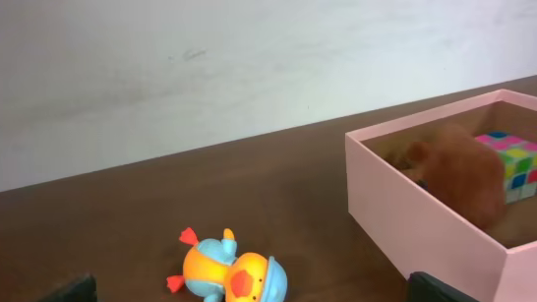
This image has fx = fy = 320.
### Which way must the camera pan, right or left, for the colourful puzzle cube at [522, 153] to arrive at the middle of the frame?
right

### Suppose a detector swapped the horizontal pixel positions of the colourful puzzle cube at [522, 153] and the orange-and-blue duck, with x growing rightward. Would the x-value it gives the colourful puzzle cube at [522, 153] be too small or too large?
too small

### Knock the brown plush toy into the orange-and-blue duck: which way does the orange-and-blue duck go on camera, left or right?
left

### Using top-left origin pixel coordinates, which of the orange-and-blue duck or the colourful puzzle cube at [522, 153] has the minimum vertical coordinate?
the colourful puzzle cube

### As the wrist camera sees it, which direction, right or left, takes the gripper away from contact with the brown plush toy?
left

